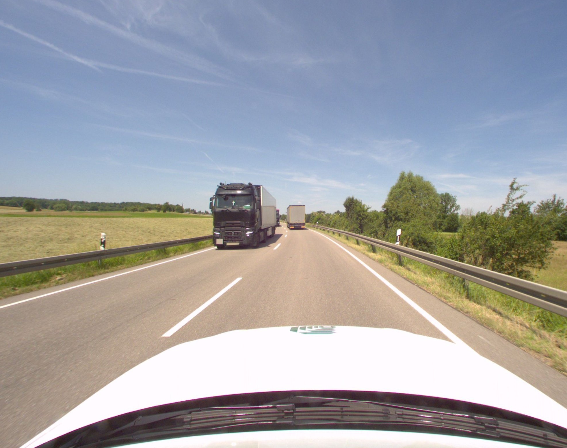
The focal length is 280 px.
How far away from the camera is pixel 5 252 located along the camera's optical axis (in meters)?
25.2

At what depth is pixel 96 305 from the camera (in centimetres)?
566

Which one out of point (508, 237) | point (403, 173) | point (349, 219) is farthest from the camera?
point (403, 173)

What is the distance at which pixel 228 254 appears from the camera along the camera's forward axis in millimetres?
14163

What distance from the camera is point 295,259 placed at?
11258 mm

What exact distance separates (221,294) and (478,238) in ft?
33.1

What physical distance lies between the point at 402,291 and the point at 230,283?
411 cm

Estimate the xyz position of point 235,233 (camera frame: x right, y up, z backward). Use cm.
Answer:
(-277, -54, -1729)

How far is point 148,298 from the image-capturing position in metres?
6.11

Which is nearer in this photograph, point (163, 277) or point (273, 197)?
point (163, 277)

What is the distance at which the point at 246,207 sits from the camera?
17265 mm

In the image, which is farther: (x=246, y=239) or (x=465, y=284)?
(x=246, y=239)

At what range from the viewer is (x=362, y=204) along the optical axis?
41.2 m

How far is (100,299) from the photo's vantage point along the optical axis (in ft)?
20.2

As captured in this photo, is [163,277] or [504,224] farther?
[504,224]

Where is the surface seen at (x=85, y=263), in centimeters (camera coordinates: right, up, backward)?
(-619, -123, -954)

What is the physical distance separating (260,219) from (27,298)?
13.0m

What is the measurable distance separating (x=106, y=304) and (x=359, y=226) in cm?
3387

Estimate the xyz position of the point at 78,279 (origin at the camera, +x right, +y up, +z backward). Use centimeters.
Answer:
(-569, -153, -850)

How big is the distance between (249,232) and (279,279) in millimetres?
9880

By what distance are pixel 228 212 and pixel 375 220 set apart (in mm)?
20541

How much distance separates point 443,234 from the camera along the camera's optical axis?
19520 mm

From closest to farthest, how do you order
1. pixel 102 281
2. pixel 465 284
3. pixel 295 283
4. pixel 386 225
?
pixel 465 284 < pixel 295 283 < pixel 102 281 < pixel 386 225
